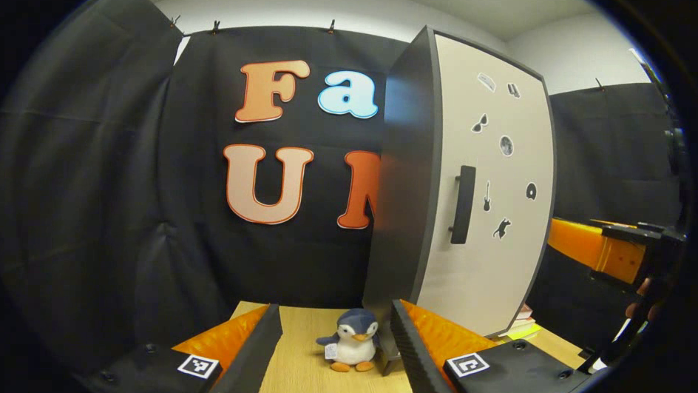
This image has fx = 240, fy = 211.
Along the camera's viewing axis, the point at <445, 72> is 14.5 inches out.
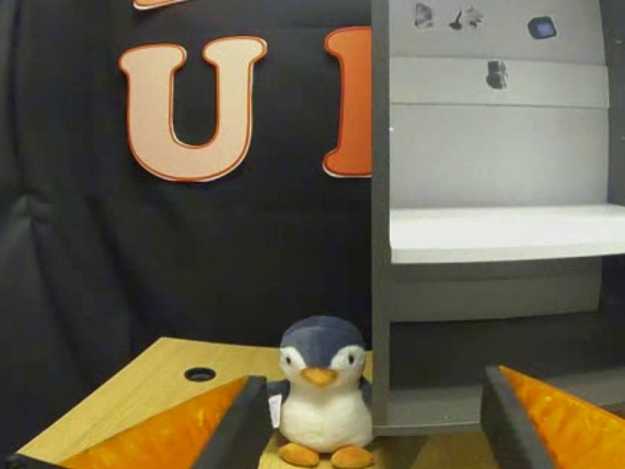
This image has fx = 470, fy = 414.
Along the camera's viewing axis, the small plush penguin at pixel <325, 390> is 19.7 inches out.
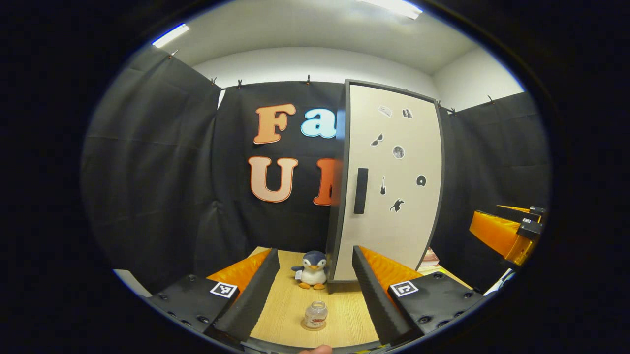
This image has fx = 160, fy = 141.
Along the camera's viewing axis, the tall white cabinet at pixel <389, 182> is 17.6 inches out.
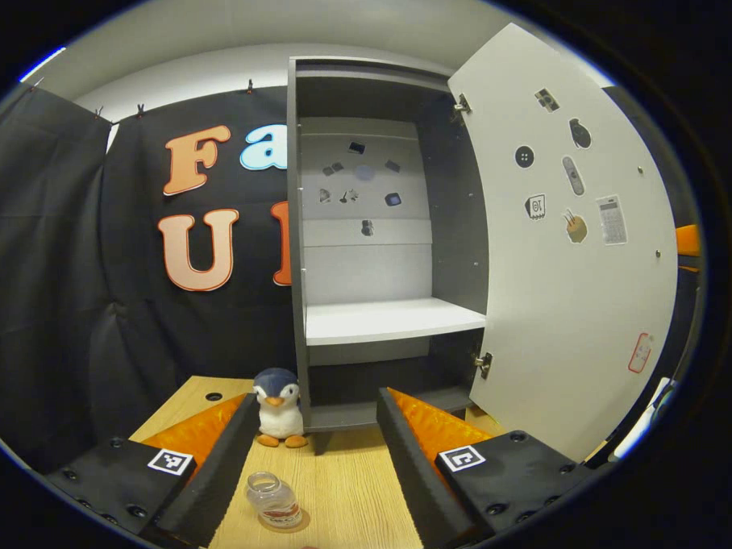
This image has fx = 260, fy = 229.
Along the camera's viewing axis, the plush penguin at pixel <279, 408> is 17.6 inches out.
